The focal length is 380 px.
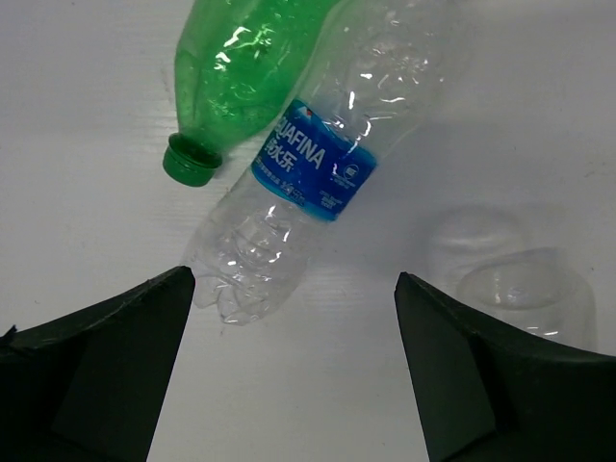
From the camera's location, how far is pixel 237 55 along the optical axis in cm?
17.5

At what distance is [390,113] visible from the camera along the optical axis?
0.723 feet

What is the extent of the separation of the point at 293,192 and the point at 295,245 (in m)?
0.077

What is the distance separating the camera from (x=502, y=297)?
0.839 ft

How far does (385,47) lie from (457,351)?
17.9 centimetres

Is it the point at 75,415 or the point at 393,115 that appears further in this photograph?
the point at 393,115

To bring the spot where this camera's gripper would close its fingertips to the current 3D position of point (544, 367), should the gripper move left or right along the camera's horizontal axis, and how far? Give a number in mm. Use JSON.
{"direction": "right", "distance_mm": 42}

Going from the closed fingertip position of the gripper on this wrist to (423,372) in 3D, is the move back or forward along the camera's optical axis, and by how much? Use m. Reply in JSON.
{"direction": "back", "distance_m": 0.034}

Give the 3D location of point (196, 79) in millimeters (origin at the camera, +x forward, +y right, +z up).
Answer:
(177, -52, 73)

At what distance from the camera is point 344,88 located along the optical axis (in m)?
0.217

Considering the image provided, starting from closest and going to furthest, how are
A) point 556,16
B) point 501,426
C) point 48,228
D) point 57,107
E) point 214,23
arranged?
1. point 501,426
2. point 214,23
3. point 556,16
4. point 57,107
5. point 48,228

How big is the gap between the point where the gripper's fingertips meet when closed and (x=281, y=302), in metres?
0.122

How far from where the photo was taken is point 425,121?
0.221 metres

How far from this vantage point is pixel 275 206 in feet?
0.797

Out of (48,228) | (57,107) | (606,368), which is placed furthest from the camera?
(48,228)

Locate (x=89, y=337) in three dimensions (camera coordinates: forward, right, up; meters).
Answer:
(0.082, -0.048, -0.022)

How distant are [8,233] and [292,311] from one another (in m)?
0.205

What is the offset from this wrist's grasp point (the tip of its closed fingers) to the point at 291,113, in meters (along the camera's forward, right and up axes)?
(0.031, -0.002, 0.075)

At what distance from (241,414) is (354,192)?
214 millimetres

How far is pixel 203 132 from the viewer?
197mm

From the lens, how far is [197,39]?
0.558 ft

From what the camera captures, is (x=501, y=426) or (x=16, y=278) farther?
(x=16, y=278)

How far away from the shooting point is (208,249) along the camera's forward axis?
0.839 feet

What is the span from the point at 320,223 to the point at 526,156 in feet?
0.428

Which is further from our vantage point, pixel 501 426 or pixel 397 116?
pixel 397 116

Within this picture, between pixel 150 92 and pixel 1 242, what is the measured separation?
0.509 ft

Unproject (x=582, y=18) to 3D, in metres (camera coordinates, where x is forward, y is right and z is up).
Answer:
(0.199, 0.146, 0.115)
